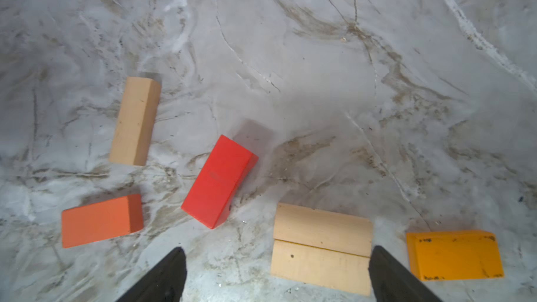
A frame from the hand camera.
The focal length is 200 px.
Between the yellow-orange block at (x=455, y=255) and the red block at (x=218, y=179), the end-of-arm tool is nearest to the red block.
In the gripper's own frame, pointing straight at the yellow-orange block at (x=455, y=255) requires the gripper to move down.
